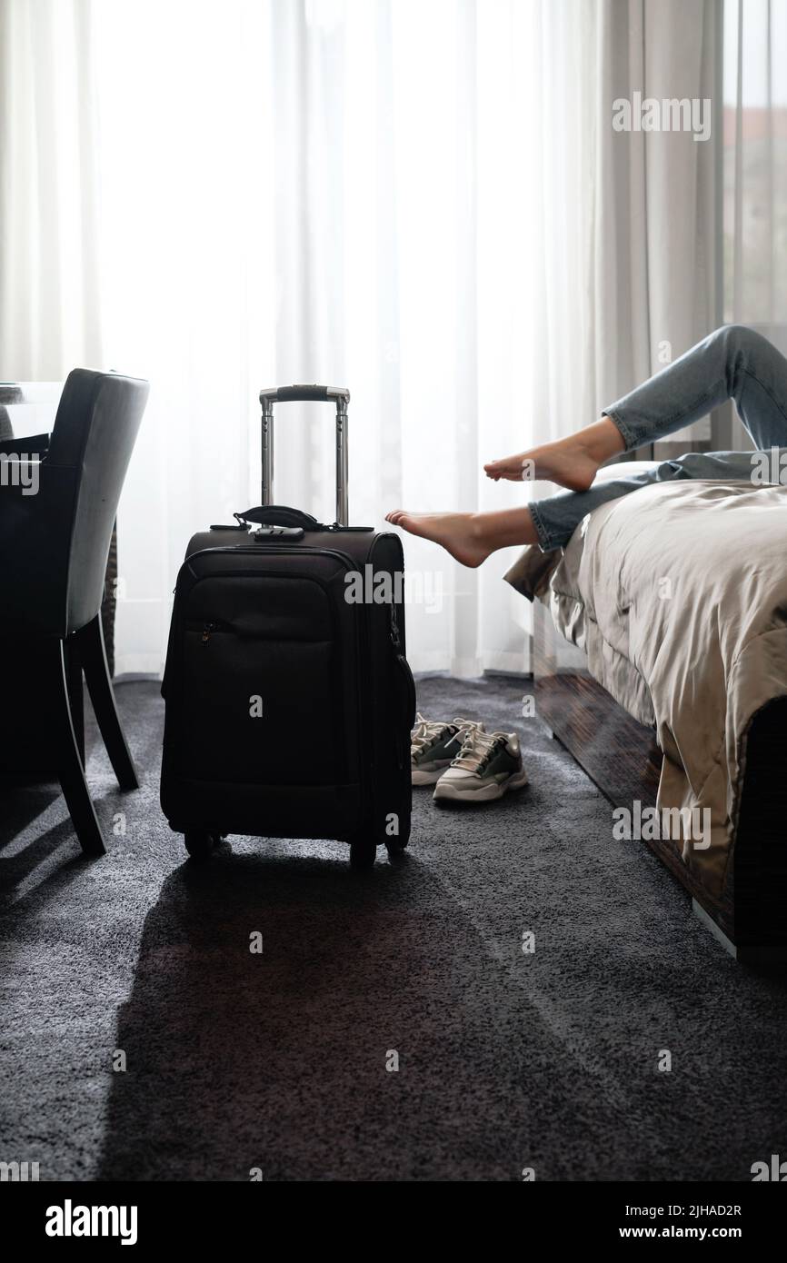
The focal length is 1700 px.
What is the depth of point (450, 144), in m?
5.183
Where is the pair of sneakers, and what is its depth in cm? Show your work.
Location: (465, 760)
Edge pixels: (411, 747), (525, 776)
Apparent span = sqrt((525 - 411)^2 + (776 - 747)^2) = 118 px
True span ≈ 27.3 cm
Depth = focal length * true span / apparent span = 1700 * 27.3 / 118 = 393.3 cm
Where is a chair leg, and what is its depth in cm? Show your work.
Location: (74, 767)
Edge pixels: (57, 643), (90, 852)
Apparent span = sqrt((90 - 57)^2 + (852 - 643)^2) = 212 px
True span ≈ 43.3 cm
Depth = focal length * true span / apparent span = 1700 * 43.3 / 212 = 347.2 cm
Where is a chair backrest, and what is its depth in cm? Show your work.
Location: (93, 475)
Edge pixels: (77, 629), (103, 374)
Apparent span = sqrt((103 - 77)^2 + (629 - 374)^2) = 256 px
True span ≈ 52.8 cm
Depth = focal length * true span / apparent span = 1700 * 52.8 / 256 = 350.6 cm
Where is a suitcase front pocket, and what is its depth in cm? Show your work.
Location: (262, 683)
Edge pixels: (249, 577), (274, 784)
Apparent span = sqrt((274 - 249)^2 + (784 - 577)^2) = 209 px
True span ≈ 39.9 cm
Depth = focal length * true span / apparent span = 1700 * 39.9 / 209 = 324.5 cm
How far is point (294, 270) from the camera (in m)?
5.236
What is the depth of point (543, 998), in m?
2.849
